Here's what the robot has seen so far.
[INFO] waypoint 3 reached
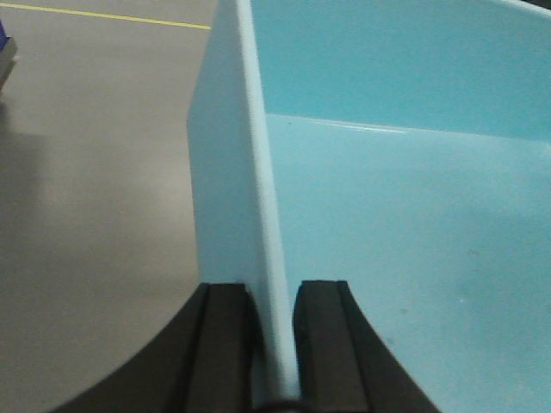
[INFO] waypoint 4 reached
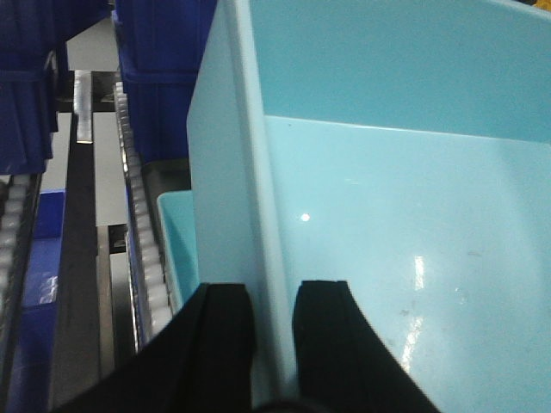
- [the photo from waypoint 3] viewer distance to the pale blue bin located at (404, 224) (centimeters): 23
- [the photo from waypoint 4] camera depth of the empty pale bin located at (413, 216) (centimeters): 24
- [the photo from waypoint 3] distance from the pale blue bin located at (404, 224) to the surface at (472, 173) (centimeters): 7
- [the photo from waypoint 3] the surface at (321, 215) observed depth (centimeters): 21
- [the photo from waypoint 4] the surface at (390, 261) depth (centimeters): 23
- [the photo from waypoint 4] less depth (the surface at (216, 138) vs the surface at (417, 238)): surface at (216, 138)
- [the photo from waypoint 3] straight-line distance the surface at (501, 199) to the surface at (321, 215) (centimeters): 14
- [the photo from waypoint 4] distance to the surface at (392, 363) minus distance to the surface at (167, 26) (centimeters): -53
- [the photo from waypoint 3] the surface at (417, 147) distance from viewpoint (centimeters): 26
